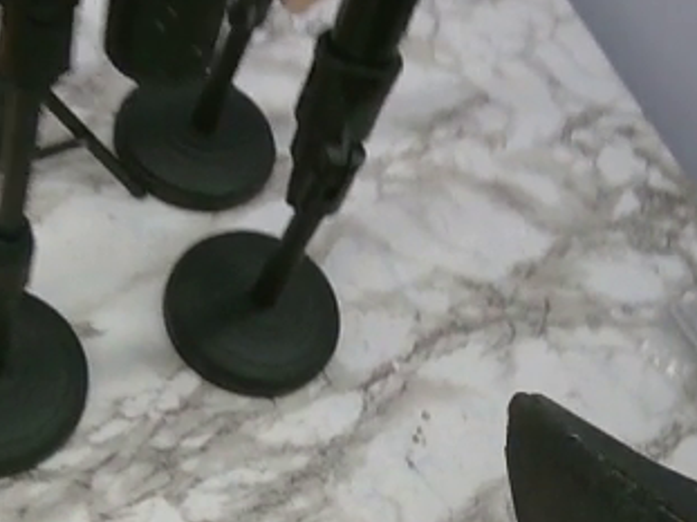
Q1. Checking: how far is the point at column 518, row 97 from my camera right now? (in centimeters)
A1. 78 cm

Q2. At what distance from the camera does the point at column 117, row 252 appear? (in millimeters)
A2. 533 mm

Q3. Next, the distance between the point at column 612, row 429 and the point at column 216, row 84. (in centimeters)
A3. 36 cm

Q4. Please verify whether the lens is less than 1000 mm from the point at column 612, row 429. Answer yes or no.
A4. yes

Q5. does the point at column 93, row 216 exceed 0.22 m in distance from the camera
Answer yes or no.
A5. yes

